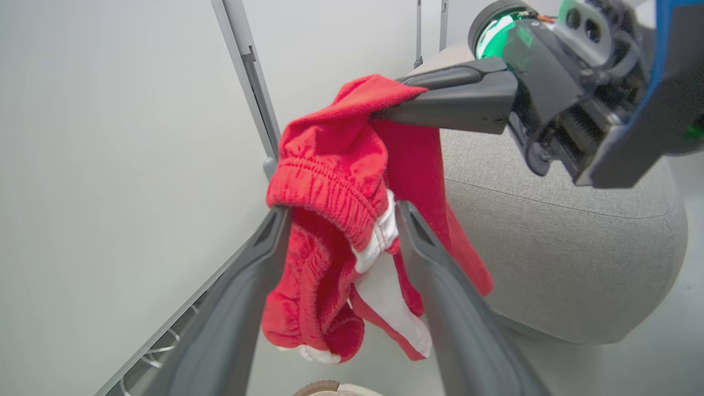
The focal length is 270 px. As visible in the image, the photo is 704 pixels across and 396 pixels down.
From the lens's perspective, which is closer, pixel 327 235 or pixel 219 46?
pixel 327 235

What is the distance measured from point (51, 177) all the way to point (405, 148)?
0.50 meters

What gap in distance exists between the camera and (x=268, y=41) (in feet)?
2.08

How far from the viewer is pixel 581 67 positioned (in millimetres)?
91

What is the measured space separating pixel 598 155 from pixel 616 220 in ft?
0.95

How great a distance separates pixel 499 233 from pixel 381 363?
340mm

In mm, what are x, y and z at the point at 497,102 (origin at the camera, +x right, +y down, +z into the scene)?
(62, -38, 113)

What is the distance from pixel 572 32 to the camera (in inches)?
3.77

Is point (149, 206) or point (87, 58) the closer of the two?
point (87, 58)

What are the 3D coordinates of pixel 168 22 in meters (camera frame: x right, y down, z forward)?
(-0.314, -0.289, 0.447)

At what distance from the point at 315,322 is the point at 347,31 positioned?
96.4cm

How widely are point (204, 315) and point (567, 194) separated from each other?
1.265 feet

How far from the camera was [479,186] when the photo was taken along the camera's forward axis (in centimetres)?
35.9

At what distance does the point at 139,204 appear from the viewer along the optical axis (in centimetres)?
46.8

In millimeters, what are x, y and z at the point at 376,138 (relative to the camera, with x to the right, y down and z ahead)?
(12, -24, 125)

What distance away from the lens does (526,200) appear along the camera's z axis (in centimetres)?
33.0

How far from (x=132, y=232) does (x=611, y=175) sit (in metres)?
0.61

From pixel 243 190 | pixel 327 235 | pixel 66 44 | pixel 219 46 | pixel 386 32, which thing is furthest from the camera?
pixel 386 32

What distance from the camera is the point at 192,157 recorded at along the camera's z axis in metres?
0.53

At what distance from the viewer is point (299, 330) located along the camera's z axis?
133mm

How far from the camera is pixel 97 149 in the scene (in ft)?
1.31

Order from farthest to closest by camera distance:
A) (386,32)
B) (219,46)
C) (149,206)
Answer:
(386,32), (219,46), (149,206)

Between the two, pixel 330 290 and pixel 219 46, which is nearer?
pixel 330 290
